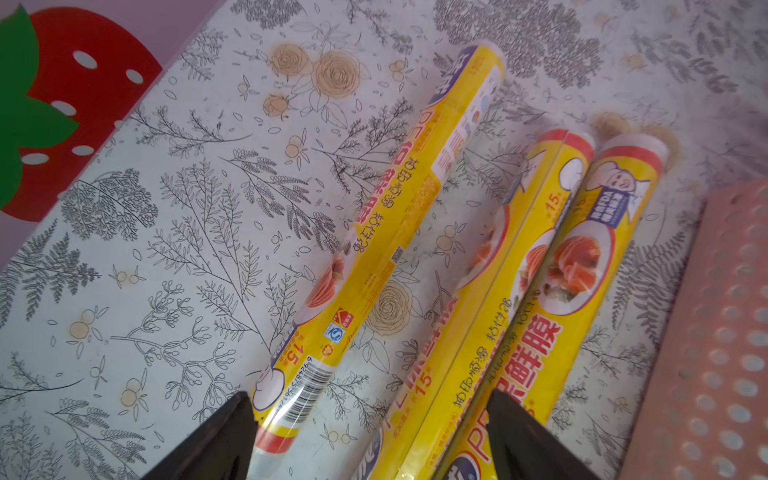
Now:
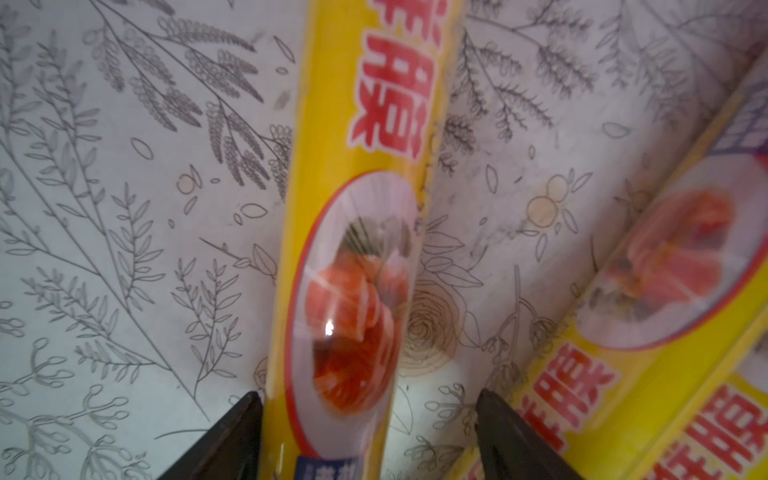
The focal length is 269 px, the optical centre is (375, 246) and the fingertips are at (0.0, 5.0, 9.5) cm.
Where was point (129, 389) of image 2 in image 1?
[236, 344]
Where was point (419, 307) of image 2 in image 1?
[387, 294]
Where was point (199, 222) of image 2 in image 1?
[279, 256]
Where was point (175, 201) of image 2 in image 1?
[269, 247]
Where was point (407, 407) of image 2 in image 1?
[385, 355]
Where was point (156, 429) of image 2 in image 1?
[247, 369]
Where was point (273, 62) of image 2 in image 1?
[315, 188]
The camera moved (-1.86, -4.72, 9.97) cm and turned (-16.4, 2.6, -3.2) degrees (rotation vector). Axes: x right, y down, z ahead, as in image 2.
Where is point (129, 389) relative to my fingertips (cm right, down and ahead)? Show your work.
In image 1: (236, 344)
Lens distortion: small
Corrected for the turn = (236, 344) rotated by (16.4, -2.6, 3.2) degrees = (225, 257)
Shift in y = 257 - 389 = -132 px
Pixels from centre = 257 - 246 = 11 px
Depth = (focal length · move down - pixels from centre · move ahead) / shift = (269 · (-4.72) - 11 · 9.97) / (-132) = (-1269.68 - 109.67) / (-132) = -1379.35 / (-132) = 10.4 cm
Right of the camera ≈ -9.6 cm
Down from the camera ≈ 5.2 cm
From the fingertips = (right, down, depth) - fingertips = (-9.6, 5.2, 10.4) - (0.0, 5.0, 9.5) = (-9.6, 0.2, 0.9) cm
If I closed now, would that point be between the fingertips? no
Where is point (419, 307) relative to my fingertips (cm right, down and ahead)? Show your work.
In image 1: (387, 294)
Lens distortion: small
Corrected for the turn = (387, 294) rotated by (16.4, -2.6, 3.2) degrees = (374, 217)
Shift in y = 217 - 307 = -90 px
Pixels from centre = 217 - 246 = -29 px
Depth = (focal length · move down - pixels from centre · move ahead) / shift = (269 · (-4.72) - (-29) · 9.97) / (-90) = (-1269.68 - (-289.13)) / (-90) = -980.55 / (-90) = 10.9 cm
Right of the camera ≈ 1.8 cm
Down from the camera ≈ 2.3 cm
From the fingertips = (right, down, depth) - fingertips = (1.8, 2.3, 10.9) - (0.0, 5.0, 9.5) = (1.8, -2.7, 1.4) cm
If I closed now, would that point be between the fingertips? no
